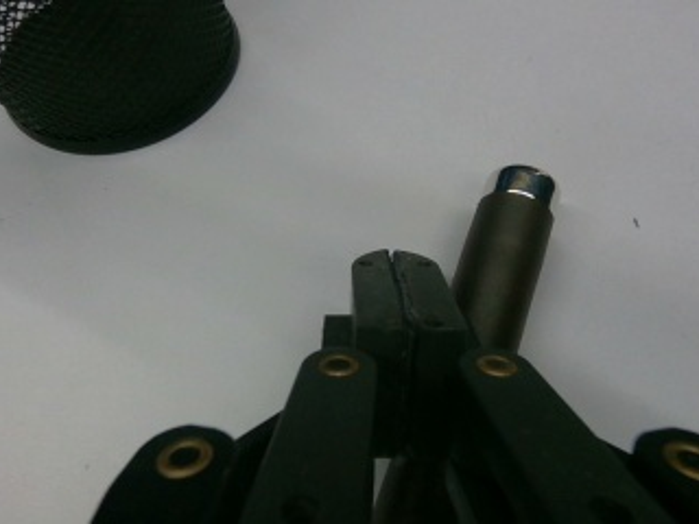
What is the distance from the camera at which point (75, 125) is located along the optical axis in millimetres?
142

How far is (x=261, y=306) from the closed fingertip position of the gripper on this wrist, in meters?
0.035

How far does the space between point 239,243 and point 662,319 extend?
11.2cm

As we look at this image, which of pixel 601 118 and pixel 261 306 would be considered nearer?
pixel 261 306

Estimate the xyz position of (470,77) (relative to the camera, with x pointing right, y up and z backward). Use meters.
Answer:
(0.040, 0.061, -0.157)

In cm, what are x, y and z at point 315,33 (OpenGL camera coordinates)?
(-1.2, 8.2, -17.1)

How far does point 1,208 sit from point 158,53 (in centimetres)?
6.8

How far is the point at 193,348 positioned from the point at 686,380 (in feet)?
0.394

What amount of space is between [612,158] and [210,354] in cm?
12.7

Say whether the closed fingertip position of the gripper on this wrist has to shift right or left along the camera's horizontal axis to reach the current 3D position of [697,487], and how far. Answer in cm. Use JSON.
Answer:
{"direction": "right", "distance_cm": 2.8}

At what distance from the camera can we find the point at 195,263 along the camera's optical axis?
5.20 inches

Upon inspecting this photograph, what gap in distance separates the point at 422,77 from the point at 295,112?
44mm

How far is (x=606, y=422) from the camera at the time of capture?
0.355 feet

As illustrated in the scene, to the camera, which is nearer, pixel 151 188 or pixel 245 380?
pixel 245 380

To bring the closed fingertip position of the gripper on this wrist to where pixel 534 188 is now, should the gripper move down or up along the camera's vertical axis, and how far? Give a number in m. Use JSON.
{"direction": "up", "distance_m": 0.022}

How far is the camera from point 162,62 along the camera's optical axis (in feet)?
0.448

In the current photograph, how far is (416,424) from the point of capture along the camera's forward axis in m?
0.073

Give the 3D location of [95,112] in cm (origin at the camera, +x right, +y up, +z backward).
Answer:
(-7.5, 4.4, -13.9)

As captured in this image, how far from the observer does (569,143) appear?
143mm

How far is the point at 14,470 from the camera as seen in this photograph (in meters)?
0.111

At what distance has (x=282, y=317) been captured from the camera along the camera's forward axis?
0.124 metres

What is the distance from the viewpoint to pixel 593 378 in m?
0.112

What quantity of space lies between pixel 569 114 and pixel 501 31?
4.2cm

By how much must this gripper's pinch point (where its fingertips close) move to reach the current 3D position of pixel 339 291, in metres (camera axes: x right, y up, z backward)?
(-0.012, -0.001, -0.014)
